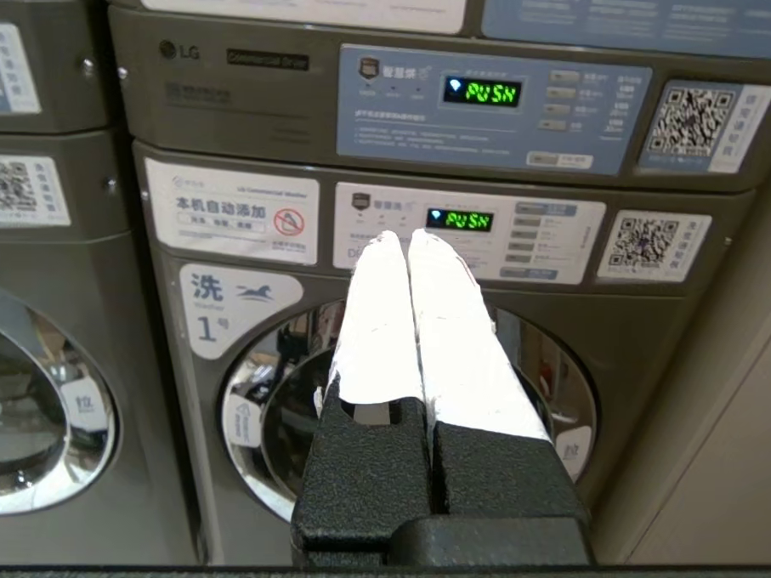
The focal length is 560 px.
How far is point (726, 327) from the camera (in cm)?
71.0
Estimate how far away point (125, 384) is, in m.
0.807
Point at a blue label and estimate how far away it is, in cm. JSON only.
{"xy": [737, 11], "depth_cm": 46.4}
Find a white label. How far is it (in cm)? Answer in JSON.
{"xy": [235, 213], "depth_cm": 60.3}
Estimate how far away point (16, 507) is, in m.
0.941
